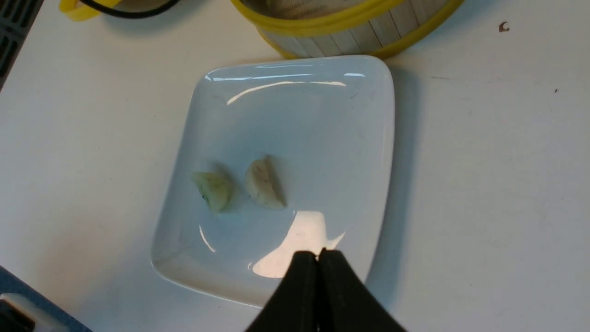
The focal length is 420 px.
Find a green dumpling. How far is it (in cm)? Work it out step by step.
Location: (212, 190)
Endpoints: (201, 195), (226, 178)
Size in the image = √((226 - 201)² + (195 - 178)²) = 30 px
Real size ≈ 3.1 cm
Depth = focal length × real size / size in the image = 420 × 3.1 / 30 = 43.4 cm
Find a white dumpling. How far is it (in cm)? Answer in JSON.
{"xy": [263, 183], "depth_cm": 39.2}
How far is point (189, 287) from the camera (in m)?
0.406
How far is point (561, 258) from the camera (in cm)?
28.6
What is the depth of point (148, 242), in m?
0.468
